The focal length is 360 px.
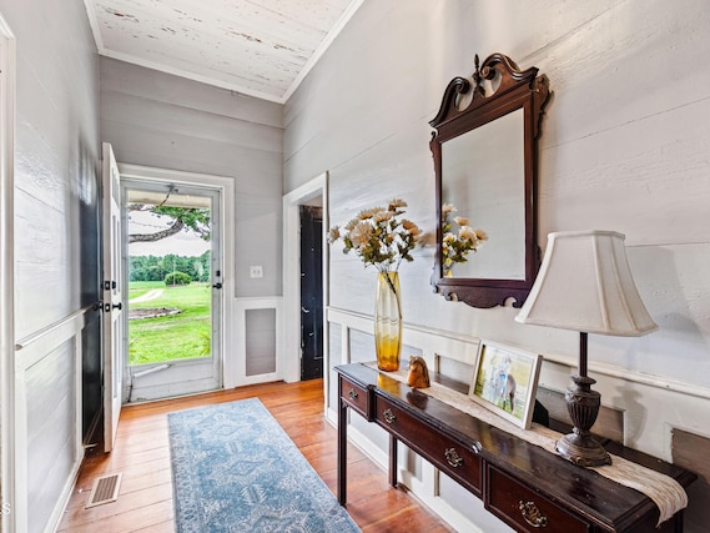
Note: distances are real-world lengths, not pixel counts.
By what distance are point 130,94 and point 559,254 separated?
368cm

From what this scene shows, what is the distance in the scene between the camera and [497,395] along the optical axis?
4.11 feet

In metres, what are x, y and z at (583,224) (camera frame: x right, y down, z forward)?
(0.73, -0.14, 1.13)

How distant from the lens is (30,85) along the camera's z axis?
146cm

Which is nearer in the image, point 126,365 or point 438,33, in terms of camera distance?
point 438,33

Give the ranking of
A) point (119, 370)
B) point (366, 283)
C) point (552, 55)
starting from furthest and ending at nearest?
point (119, 370), point (366, 283), point (552, 55)

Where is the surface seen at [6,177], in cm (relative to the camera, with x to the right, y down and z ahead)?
(-112, -28, 121)

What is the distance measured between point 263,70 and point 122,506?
10.9 ft

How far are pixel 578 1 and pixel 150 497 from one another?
2896mm

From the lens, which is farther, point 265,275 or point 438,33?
point 265,275

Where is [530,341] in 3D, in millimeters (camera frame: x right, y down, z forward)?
(640, 272, 1292)

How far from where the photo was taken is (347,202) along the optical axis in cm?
261

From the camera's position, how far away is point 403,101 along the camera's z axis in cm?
201

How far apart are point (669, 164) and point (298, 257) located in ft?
10.5

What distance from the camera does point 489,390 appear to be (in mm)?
1291

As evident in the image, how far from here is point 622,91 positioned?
1034 mm

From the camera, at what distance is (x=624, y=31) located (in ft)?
3.39

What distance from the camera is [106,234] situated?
8.02 feet

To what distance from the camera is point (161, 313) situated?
11.3ft

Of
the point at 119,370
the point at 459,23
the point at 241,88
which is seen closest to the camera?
the point at 459,23

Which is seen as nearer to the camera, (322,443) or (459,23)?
(459,23)

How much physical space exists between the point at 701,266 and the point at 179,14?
128 inches

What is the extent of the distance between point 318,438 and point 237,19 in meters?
3.04
